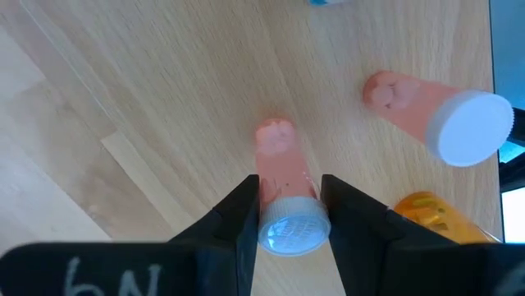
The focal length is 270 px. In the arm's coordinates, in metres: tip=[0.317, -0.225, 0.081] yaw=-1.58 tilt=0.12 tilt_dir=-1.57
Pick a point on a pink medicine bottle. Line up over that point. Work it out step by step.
Pink medicine bottle: pixel (283, 165)
Spot straight below the gripper: (287, 191)
Gap right in the picture ≈ -0.001 m
Gap up in the picture ≈ 0.011 m
Picture right, in the arm's axes = (cos(yaw), sin(yaw)) = (cos(-1.58), sin(-1.58)) = (-0.009, -1.000)
Picture up, in the arm's axes = (-sin(yaw), cos(yaw)) = (1.000, -0.009)
Move = gap right × picture right + gap up × picture up = -0.001 × (-0.009, -1.000) + 0.011 × (1.000, -0.009) = (0.011, 0.001) m
Target = tip + move = (0.317, -0.225) + (0.011, 0.001) = (0.328, -0.224) m
Length of the move = √(0.011² + 0.001²) = 0.011 m
Lined up before the move (within 0.02 m)? 0.011 < 0.02, so yes
